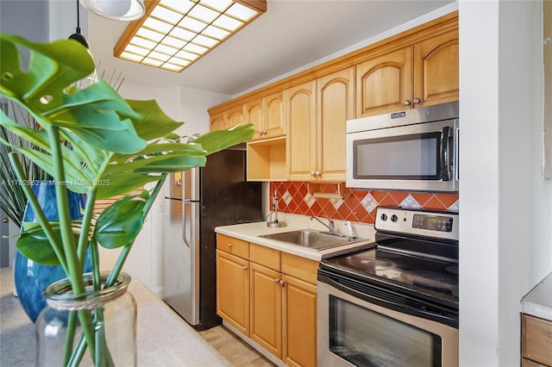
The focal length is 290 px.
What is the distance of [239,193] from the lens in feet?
9.82

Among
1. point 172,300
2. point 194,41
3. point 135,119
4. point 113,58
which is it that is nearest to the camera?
point 135,119

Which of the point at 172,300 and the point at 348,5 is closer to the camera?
the point at 348,5

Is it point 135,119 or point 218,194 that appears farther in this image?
point 218,194

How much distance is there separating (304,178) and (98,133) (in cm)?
212

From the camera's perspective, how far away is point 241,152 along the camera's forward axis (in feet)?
9.97

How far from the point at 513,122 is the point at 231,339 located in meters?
2.54

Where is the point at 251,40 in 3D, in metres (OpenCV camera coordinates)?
(-0.19, -1.09, 2.24)

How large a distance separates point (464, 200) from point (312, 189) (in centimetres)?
165

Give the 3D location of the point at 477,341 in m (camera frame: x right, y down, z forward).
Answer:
(0.70, 0.55, 1.02)

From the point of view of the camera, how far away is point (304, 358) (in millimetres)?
1912

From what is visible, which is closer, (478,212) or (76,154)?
(76,154)

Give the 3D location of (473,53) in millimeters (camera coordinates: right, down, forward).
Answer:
(667, -439, 997)

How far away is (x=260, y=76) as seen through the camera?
9.99 feet

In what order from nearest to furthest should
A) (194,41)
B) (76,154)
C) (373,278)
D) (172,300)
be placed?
1. (76,154)
2. (373,278)
3. (194,41)
4. (172,300)

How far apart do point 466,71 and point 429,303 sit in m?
0.93

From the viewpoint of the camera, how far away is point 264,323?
2.26 m

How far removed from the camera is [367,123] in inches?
72.5

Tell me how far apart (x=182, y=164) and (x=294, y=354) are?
2.05m

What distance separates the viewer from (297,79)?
2.40 metres

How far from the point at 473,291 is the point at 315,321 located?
106 centimetres

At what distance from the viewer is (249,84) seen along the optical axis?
332 cm

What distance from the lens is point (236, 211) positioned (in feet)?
9.71
